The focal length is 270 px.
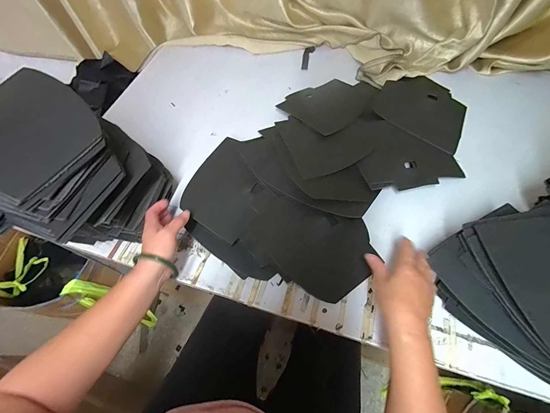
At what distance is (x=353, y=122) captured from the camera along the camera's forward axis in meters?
0.646

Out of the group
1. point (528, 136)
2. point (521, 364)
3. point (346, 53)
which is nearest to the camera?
point (521, 364)

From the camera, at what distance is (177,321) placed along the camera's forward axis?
3.843 feet

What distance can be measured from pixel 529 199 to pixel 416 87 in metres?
0.372

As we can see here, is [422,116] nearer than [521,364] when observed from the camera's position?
No

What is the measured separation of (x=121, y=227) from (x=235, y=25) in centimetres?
79.2

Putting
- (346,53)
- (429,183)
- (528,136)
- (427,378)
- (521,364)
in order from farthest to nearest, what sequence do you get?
(346,53) → (528,136) → (429,183) → (521,364) → (427,378)

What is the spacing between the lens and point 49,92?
392 millimetres

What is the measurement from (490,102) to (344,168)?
0.456 metres

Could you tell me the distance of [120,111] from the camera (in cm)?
74.5

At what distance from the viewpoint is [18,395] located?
307 millimetres

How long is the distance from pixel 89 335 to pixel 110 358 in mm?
46

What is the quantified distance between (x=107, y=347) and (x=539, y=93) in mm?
1079

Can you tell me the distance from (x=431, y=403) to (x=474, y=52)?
78.6cm

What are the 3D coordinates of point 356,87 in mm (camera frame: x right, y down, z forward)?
(223, -324, 726)

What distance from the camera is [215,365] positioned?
1.774ft

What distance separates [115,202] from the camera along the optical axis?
423 millimetres

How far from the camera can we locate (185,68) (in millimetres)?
830

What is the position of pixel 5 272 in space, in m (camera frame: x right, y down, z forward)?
(-1.021, 0.248, 1.016)

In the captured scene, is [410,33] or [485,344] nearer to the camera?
[485,344]

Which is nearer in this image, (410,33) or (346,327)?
(346,327)

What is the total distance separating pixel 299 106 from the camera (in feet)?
2.247

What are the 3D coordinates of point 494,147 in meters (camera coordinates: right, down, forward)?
(0.501, -0.134, 0.608)
